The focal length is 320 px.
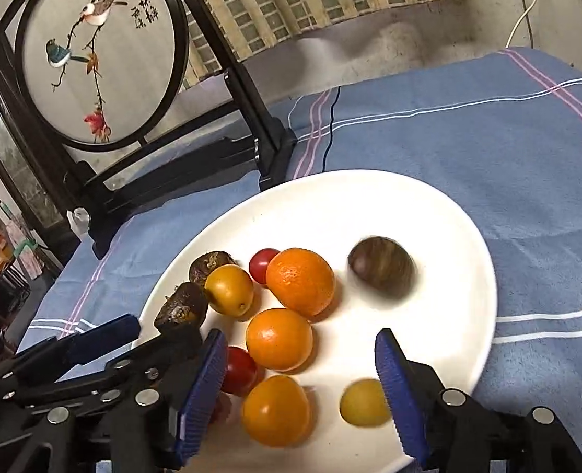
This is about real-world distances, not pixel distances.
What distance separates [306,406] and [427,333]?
7.8cm

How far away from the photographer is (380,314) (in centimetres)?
18.9

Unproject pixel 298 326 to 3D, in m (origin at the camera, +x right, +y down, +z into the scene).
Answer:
(0.004, 0.050, 0.175)

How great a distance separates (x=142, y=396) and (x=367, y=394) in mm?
103

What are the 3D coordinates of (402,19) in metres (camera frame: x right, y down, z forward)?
(0.323, -0.657, 0.764)

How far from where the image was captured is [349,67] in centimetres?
91.5

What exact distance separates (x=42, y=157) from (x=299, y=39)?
127.2 centimetres

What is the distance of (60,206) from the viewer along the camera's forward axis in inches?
50.87

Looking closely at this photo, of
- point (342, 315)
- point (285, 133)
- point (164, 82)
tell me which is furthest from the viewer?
point (285, 133)

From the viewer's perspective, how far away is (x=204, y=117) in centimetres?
37.2

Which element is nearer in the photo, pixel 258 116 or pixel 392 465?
pixel 392 465

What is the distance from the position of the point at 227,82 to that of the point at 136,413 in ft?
1.124

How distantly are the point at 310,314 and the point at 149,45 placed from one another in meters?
0.362

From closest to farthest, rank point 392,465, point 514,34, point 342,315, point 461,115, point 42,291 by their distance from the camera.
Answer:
point 392,465 → point 342,315 → point 461,115 → point 514,34 → point 42,291

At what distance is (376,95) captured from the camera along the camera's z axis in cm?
44.9

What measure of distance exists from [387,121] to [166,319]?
1.121 ft

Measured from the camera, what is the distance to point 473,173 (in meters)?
0.250

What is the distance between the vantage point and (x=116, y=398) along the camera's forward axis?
8.0 cm

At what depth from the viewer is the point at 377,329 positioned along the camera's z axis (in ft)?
0.598

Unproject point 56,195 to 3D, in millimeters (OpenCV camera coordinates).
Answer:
(-1145, -214, 1255)

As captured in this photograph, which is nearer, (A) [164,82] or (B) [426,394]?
(B) [426,394]

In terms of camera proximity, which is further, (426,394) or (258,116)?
(258,116)

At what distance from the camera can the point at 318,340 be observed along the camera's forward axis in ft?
0.640
